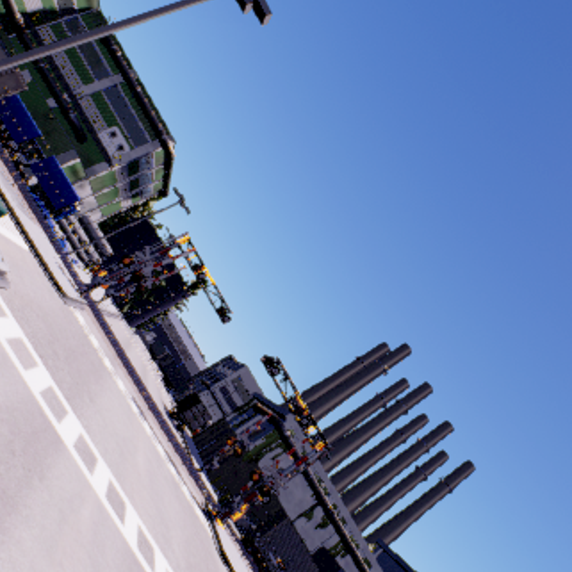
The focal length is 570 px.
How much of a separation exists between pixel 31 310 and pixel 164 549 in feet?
27.3

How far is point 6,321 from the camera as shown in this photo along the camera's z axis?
49.1ft

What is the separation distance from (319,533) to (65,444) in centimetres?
5759

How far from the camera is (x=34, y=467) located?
10409 mm

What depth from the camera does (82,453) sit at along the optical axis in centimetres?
1446

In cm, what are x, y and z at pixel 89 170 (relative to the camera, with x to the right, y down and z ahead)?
(-2004, -1237, 6441)

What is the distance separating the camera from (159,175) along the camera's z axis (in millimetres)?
79640

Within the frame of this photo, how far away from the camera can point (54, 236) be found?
46.2m

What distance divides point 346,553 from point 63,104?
57090 mm

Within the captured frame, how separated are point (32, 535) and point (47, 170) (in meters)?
43.9

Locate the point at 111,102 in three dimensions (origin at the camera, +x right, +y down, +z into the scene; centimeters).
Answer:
(-1830, -2008, 6566)

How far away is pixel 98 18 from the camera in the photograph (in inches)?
2592

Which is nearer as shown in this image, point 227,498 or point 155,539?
point 155,539

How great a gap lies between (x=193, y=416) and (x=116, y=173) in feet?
94.4

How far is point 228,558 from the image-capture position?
30.8 metres

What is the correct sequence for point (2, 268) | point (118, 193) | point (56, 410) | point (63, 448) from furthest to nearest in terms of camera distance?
point (118, 193) → point (2, 268) → point (56, 410) → point (63, 448)

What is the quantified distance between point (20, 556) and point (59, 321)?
17.4 meters

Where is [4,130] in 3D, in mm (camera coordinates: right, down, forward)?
(-24275, -13849, 55101)

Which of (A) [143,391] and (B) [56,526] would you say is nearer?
(B) [56,526]

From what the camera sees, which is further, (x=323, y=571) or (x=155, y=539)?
(x=323, y=571)

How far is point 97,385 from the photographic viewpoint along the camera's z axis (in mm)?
23737

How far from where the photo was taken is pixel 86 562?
1004 cm

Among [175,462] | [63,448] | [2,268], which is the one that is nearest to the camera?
[63,448]
